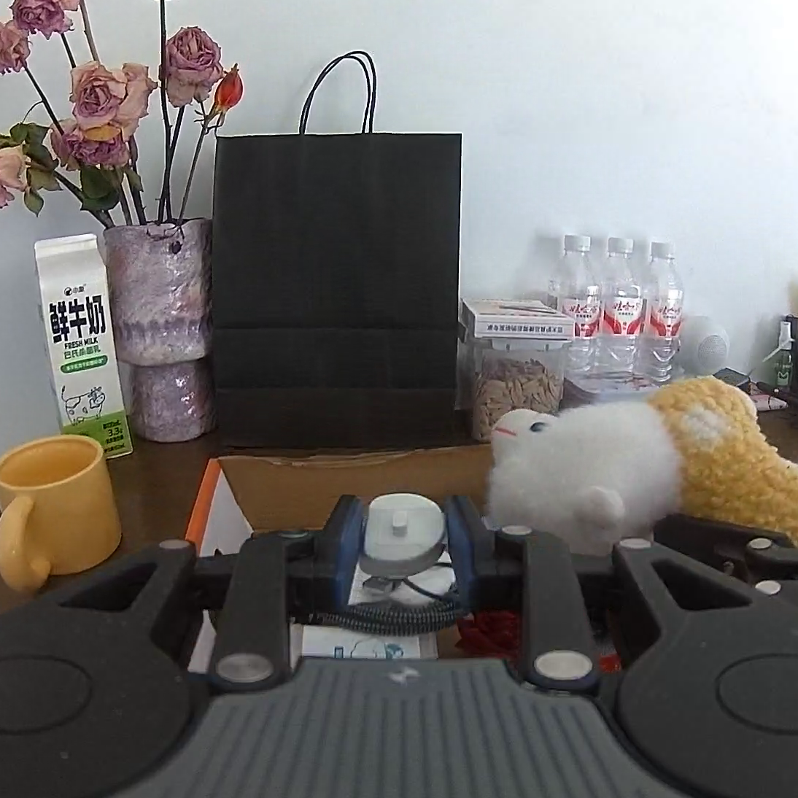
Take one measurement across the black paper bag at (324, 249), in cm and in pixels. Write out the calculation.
Actual size ≈ 24.9 cm
Edges: (213, 247), (458, 252)
Size in the image = √((458 − 213)² + (252 − 247)²) = 245 px
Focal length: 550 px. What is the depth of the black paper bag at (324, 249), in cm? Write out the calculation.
Depth = focal length × actual size / size in the image = 550 × 24.9 / 245 = 55.9 cm
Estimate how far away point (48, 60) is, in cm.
50.8
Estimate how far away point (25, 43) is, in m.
0.375
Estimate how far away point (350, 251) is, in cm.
53.4
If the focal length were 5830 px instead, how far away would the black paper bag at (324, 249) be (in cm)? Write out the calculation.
Depth = focal length × actual size / size in the image = 5830 × 24.9 / 245 = 592.5 cm
